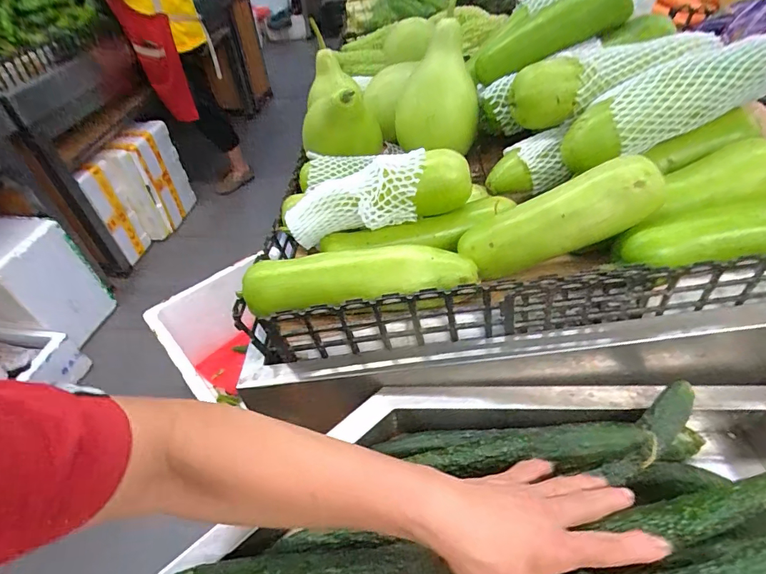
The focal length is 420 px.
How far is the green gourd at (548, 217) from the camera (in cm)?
43.0
